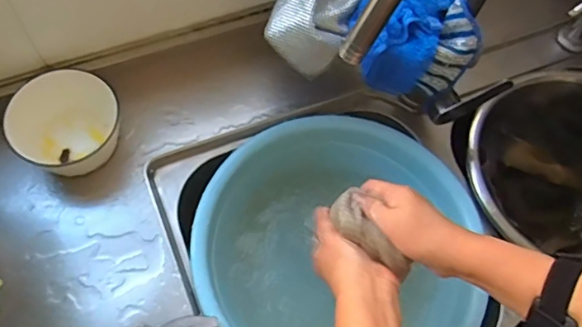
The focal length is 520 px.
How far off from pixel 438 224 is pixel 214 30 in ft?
1.238

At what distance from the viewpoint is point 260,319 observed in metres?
0.641

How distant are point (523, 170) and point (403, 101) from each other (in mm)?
185

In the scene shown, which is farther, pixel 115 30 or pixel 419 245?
pixel 115 30

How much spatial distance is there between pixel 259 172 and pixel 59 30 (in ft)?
0.993

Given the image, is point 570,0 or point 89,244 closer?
point 89,244

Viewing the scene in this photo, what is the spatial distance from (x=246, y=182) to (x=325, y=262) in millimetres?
234

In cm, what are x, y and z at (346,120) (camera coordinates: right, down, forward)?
(7.1, -5.5, 68.5)

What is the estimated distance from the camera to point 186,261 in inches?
23.55

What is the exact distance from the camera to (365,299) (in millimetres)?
451

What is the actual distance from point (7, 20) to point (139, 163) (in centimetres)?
21.4

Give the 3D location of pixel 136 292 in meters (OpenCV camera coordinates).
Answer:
(-0.171, 0.143, 0.566)

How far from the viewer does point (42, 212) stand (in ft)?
1.960

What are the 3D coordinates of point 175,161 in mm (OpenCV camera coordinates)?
(-147, -3, 655)

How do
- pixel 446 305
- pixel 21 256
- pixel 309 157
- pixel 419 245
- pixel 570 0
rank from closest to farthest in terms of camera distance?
pixel 419 245 → pixel 21 256 → pixel 446 305 → pixel 309 157 → pixel 570 0

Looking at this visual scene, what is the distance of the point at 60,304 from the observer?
552 millimetres

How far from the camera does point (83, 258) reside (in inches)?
22.69

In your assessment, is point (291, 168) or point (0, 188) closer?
point (0, 188)

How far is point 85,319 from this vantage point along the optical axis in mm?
550

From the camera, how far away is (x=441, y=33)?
584 millimetres

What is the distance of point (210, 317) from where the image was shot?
0.560 metres

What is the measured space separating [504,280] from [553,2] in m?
0.555

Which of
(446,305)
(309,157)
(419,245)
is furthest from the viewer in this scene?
(309,157)
